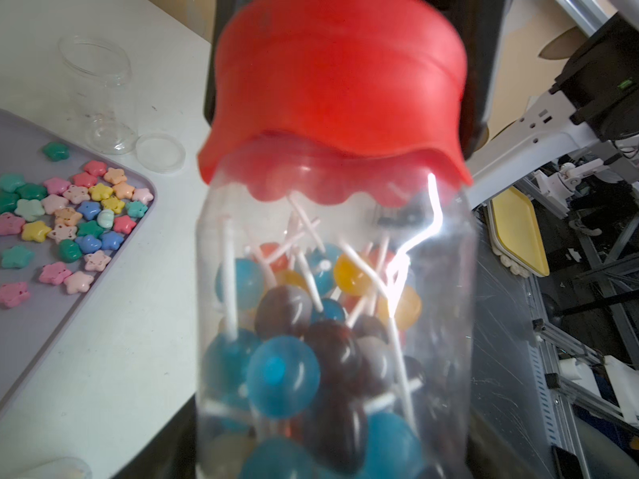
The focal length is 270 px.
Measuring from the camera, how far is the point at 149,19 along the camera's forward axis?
0.541 m

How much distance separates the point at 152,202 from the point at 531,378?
2.611 ft

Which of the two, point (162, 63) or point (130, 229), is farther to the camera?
point (162, 63)

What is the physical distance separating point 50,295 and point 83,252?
0.049 meters

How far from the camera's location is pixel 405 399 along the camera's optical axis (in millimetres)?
63

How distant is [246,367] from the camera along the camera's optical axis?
0.065 m

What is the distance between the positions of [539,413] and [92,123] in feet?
3.042

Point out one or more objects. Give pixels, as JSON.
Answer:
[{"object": "empty clear jar", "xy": [98, 91]}]

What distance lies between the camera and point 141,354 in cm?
30.2

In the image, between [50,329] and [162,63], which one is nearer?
[50,329]

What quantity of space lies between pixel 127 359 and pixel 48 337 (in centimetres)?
7.2

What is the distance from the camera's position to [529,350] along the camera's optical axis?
2.004 feet

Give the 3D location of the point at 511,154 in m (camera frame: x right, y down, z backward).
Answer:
(0.250, -0.104, -0.339)

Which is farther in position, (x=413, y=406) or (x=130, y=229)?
(x=130, y=229)

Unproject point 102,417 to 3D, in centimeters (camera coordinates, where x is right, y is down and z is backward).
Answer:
(-21.0, 16.2, -26.7)

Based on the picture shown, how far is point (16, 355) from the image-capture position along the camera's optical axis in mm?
260

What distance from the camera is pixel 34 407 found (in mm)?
252

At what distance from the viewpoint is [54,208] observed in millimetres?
318
